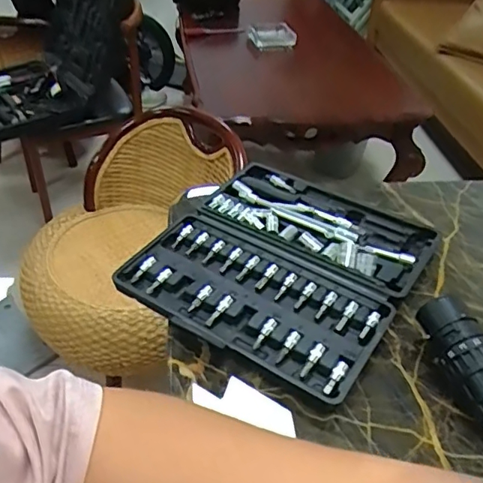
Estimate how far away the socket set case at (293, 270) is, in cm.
50.6
